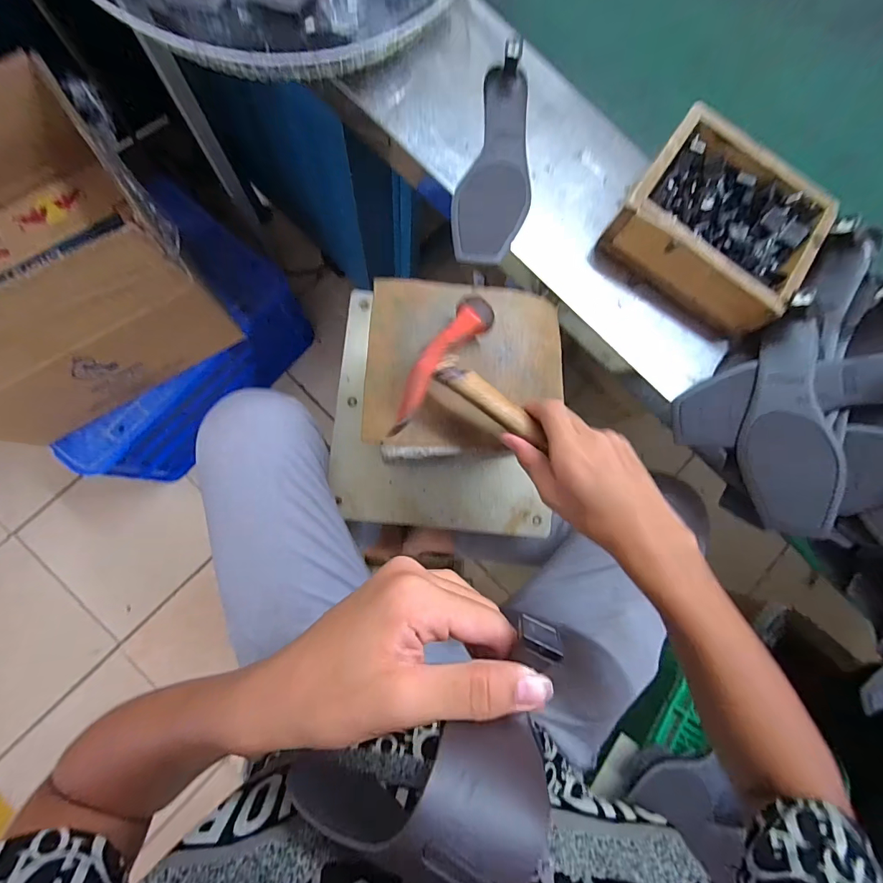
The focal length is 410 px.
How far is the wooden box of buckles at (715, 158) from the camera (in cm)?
42.2
